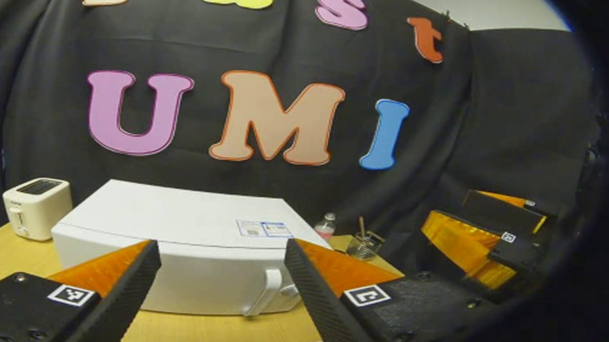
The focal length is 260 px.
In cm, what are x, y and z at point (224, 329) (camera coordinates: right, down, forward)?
(-9.9, 29.5, 33.0)

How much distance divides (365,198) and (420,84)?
436 millimetres

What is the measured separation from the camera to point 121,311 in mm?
60

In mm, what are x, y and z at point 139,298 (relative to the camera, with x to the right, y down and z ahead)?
(-63, 65, 80)

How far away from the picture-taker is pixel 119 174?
21.61 inches

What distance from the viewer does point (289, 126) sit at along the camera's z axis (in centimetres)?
65.2

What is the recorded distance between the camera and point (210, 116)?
1.901 feet

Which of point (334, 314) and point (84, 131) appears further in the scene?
point (84, 131)

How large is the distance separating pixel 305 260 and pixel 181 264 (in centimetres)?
24.5

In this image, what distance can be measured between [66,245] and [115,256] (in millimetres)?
255

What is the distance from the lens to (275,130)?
64.3 cm

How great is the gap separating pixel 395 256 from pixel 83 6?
120.3 cm

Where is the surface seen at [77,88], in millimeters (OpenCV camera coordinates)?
(-555, -235, 425)

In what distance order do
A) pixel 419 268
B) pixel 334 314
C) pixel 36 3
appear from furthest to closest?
pixel 419 268 → pixel 36 3 → pixel 334 314

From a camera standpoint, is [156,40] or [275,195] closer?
[156,40]

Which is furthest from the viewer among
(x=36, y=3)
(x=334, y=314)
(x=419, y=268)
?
(x=419, y=268)

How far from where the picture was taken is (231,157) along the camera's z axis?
2.051 feet

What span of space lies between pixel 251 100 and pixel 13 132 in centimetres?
72.7

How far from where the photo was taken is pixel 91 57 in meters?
0.406

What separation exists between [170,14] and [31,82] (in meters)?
0.458

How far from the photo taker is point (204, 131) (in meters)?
0.588

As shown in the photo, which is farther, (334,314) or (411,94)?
(411,94)

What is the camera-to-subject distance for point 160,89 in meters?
0.512
